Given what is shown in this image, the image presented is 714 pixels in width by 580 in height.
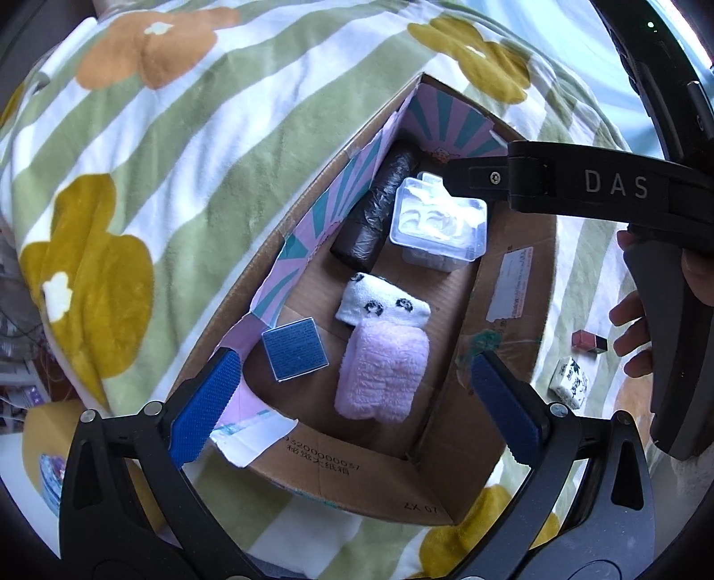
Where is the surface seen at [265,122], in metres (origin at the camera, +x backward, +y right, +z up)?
(-0.272, -0.103, 0.178)

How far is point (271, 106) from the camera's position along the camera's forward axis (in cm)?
27.7

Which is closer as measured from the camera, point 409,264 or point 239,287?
point 239,287

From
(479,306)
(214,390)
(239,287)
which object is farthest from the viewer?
(479,306)

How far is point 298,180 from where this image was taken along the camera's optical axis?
0.869 ft

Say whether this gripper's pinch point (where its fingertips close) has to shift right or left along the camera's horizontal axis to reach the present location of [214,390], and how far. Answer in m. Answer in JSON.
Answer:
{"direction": "left", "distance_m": 0.051}

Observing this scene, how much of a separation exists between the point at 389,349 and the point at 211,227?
0.644ft

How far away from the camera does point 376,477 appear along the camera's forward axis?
0.503ft

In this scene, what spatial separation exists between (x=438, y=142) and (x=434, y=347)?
0.23 meters

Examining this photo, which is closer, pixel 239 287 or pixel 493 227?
pixel 239 287

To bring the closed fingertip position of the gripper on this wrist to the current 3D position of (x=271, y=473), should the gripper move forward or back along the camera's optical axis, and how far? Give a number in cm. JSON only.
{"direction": "back", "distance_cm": 2.4}

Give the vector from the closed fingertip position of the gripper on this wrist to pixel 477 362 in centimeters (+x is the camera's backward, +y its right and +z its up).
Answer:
(2.9, 5.1, -0.1)

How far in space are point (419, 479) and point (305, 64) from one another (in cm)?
49.5

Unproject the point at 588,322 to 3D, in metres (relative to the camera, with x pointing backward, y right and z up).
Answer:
(-0.291, 0.343, -0.068)

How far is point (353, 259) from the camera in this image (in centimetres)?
24.3

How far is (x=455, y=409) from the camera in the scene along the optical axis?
197mm

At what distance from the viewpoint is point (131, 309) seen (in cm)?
19.7

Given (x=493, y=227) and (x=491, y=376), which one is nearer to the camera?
(x=491, y=376)

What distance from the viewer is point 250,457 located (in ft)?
0.36

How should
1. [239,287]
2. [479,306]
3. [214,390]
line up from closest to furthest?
[214,390]
[239,287]
[479,306]

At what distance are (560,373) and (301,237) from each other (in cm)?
34.9

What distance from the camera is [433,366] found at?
243 mm

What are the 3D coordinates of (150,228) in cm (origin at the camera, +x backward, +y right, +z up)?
(-22.1, -20.9, 4.8)

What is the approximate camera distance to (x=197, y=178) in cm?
25.0

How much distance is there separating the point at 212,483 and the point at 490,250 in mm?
368

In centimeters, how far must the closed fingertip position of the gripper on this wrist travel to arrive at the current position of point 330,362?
10.5

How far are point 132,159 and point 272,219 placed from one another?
21.0 centimetres
